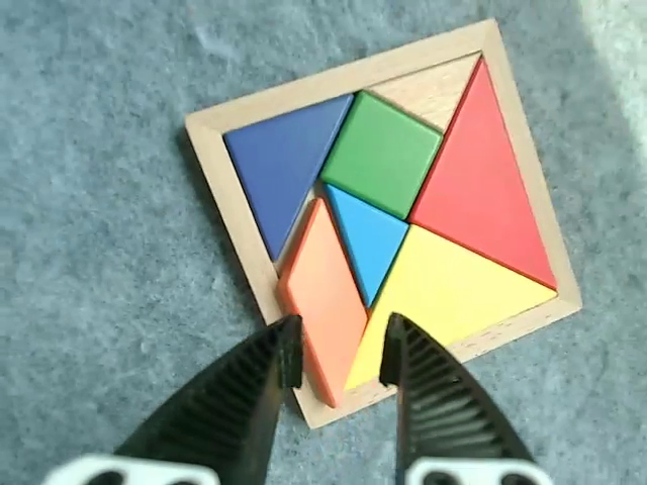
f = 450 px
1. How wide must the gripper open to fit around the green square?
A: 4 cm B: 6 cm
A
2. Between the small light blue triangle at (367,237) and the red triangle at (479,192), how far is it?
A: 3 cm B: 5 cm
B
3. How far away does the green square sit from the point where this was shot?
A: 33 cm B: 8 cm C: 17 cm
C
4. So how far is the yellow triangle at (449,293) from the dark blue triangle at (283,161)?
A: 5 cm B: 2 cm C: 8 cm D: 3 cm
C
